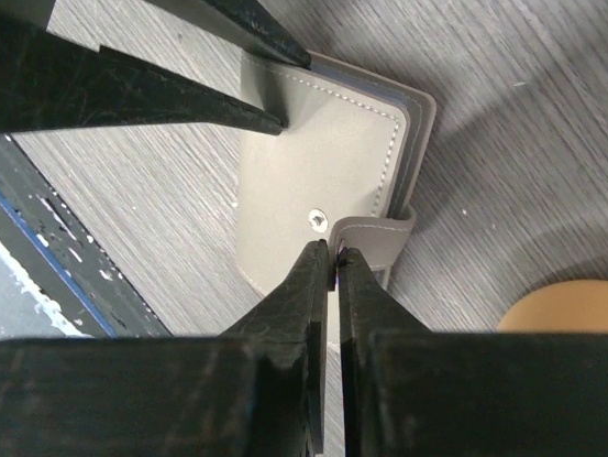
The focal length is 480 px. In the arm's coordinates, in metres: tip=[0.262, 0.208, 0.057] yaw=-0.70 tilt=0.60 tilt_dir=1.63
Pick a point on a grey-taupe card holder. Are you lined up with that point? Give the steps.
Grey-taupe card holder: at (328, 175)
Spot straight below the gripper: (366, 220)
Gap right in the picture ≈ -0.018 m
Gap up in the picture ≈ 0.012 m
Picture right, in the arm's axes = (cos(yaw), sin(yaw)) = (cos(-0.70), sin(-0.70)) = (0.765, -0.644)
Picture up, in the arm's axes = (-sin(yaw), cos(yaw)) = (0.644, 0.765)
Move = gap right * picture right + gap up * picture up = -0.018 * (0.765, -0.644) + 0.012 * (0.644, 0.765) = (-0.006, 0.021) m
Goal = tip + move = (0.262, 0.208) + (-0.006, 0.021) = (0.256, 0.229) m
Length of the move = sqrt((-0.006)^2 + 0.021^2) = 0.022 m
Lined up (within 0.02 m)? 0.022 >= 0.02, so no
